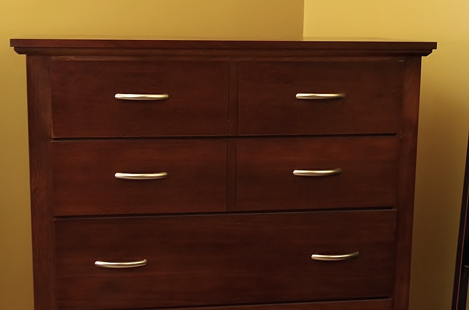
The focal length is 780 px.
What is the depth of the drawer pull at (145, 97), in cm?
177.9
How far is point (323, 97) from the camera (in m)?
1.84
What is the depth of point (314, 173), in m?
1.87
